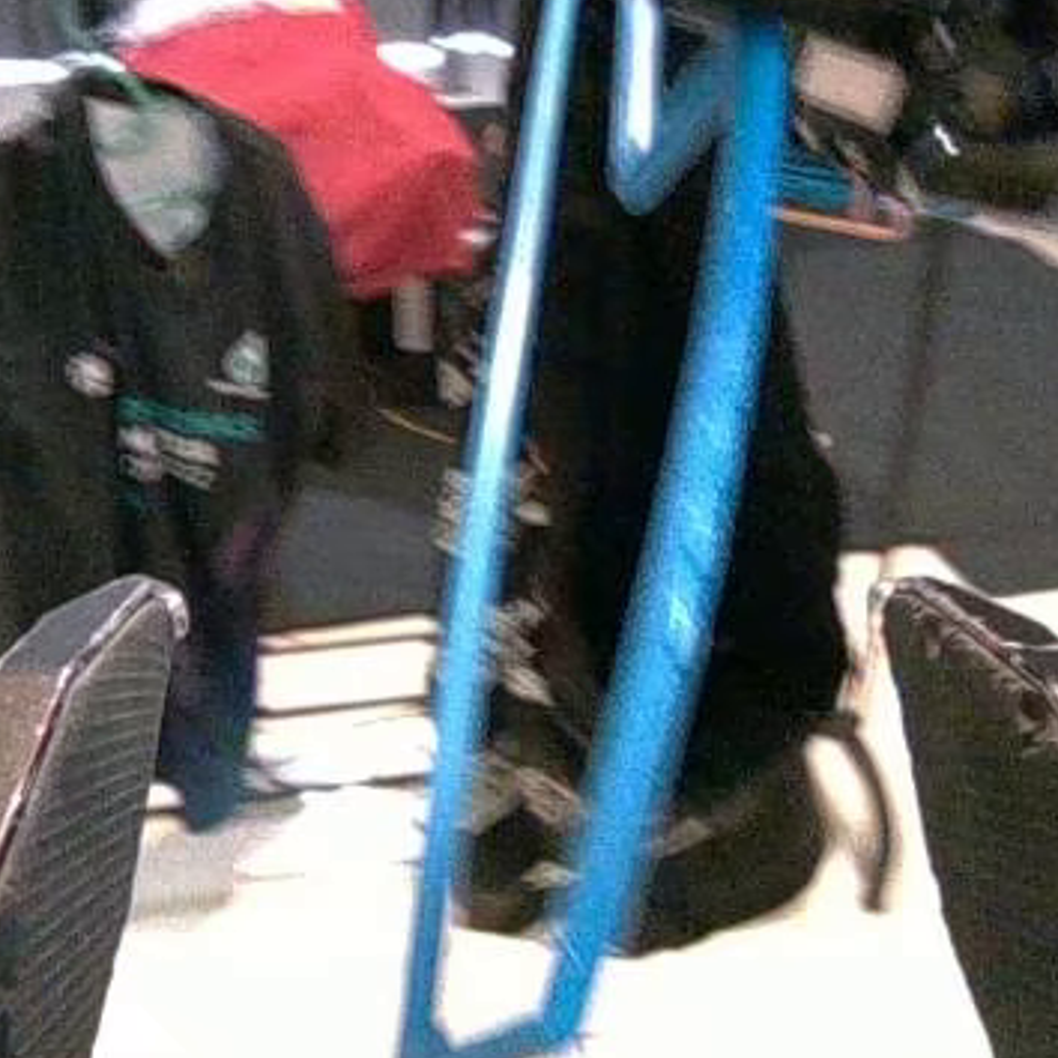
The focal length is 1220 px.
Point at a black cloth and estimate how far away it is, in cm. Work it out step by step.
Position in the image: (141, 396)
Endpoints: (1, 512), (348, 372)
Size in the image = √((348 − 1)² + (512 − 372)²) = 374 px
Physical size ≈ 28.2 cm
Distance = focal length × physical size / size in the image = 1220 × 28.2 / 374 = 92.0 cm
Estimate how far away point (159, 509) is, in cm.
94.1
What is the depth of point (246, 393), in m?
0.92
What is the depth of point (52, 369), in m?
0.89
